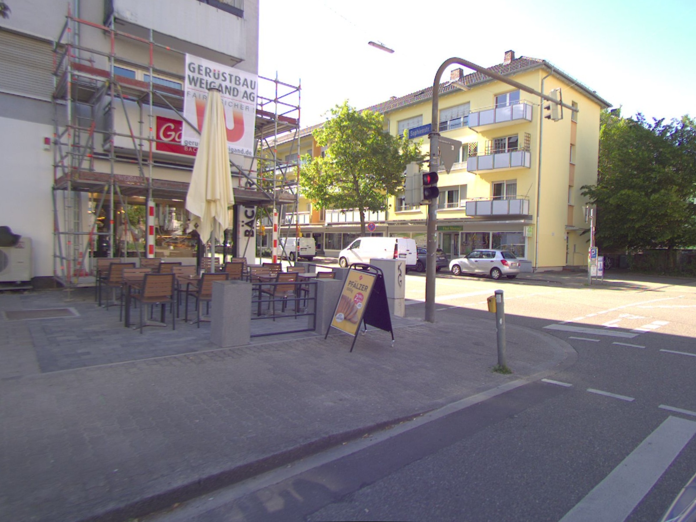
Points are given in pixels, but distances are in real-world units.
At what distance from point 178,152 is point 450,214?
22.6m

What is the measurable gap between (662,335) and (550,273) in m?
17.7

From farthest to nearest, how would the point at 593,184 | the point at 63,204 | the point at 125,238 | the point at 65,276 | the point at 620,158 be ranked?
the point at 620,158 > the point at 593,184 > the point at 125,238 > the point at 63,204 > the point at 65,276

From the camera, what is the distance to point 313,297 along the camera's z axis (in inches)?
268

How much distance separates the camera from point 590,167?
3023 cm

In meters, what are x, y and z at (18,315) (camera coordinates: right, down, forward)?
(-5.31, 0.84, 7.21)

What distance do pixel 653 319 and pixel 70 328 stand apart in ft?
36.1

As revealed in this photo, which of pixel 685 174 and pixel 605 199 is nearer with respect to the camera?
pixel 685 174

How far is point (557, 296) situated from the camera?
13331 mm

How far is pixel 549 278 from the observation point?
21.2 m

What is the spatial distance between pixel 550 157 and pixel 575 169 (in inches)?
154

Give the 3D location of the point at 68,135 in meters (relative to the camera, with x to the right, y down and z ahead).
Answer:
(-5.40, -2.35, 8.58)

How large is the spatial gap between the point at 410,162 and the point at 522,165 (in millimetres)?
19753

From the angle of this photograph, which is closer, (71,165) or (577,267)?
(71,165)

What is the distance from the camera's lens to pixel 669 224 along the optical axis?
2442 centimetres

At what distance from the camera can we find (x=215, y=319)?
5992 millimetres

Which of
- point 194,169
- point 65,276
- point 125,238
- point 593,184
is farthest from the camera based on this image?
point 593,184

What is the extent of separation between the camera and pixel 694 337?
7367mm

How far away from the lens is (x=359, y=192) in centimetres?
3015

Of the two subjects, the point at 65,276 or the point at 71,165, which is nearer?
the point at 65,276

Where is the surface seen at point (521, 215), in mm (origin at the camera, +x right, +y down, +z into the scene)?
(10831, -2746, 26426)

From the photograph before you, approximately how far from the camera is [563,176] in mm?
27533

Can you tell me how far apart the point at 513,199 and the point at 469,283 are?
11051 millimetres
